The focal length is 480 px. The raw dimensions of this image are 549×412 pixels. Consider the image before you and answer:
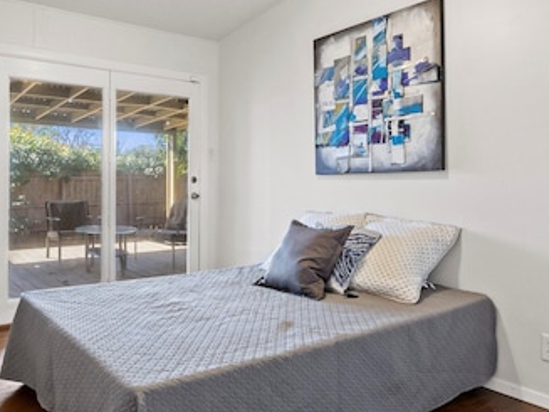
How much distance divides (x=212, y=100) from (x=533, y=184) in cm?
285

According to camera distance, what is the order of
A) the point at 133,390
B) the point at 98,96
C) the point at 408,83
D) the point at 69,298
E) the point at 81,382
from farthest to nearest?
the point at 98,96 → the point at 408,83 → the point at 69,298 → the point at 81,382 → the point at 133,390

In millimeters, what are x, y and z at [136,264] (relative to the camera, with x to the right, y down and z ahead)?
(-1202, 504, 4045)

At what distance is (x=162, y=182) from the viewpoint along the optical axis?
13.8ft

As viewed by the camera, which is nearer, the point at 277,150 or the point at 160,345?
the point at 160,345

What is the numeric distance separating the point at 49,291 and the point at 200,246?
2.09 meters

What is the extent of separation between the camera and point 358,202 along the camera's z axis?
318 centimetres

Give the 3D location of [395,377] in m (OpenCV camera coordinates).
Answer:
(0.48, 0.70, 2.03)

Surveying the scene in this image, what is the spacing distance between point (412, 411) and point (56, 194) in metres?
2.89

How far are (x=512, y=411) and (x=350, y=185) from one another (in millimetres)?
1507

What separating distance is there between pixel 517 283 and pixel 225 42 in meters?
3.11

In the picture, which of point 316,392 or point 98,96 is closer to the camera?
point 316,392

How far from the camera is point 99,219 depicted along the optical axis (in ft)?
12.5

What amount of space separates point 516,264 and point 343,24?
182 centimetres

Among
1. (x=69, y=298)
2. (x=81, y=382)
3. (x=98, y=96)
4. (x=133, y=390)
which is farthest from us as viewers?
(x=98, y=96)

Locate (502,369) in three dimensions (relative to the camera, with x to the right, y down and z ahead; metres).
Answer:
(1.13, 0.82, 2.56)

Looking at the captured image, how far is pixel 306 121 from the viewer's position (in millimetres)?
3512

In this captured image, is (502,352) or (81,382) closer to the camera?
(81,382)

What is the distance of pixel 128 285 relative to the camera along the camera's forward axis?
2539 millimetres

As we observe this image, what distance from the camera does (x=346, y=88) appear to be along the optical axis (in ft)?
10.4

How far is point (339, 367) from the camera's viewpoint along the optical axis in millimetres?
1819

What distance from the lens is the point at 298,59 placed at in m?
3.57

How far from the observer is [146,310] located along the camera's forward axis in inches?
83.9
